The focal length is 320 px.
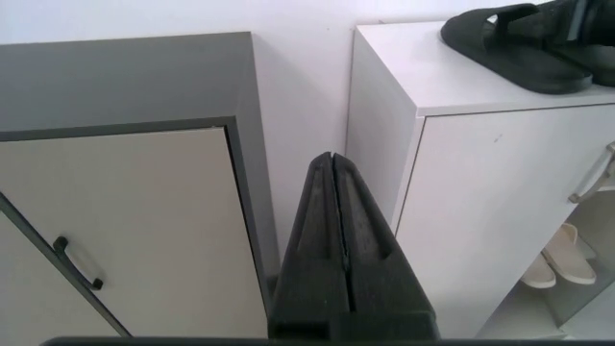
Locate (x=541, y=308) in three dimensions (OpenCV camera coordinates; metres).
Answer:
(0.541, 0.303, 0.711)

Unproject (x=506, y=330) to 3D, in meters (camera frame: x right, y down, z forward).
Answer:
(0.447, 0.340, 0.689)

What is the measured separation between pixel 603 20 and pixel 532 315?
63.9cm

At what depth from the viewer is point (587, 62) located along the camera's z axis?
1.088 ft

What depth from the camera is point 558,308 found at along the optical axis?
2.189 feet

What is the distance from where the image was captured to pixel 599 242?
0.58 metres

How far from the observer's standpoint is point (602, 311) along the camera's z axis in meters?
0.59

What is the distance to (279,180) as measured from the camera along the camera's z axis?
69.3 centimetres

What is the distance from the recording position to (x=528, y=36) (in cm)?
37.3

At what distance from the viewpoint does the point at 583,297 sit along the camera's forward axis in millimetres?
608

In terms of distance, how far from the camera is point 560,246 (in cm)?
60.4

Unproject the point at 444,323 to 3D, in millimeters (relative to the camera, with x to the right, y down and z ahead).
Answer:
(270, 285, 606)

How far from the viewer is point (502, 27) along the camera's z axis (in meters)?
0.39
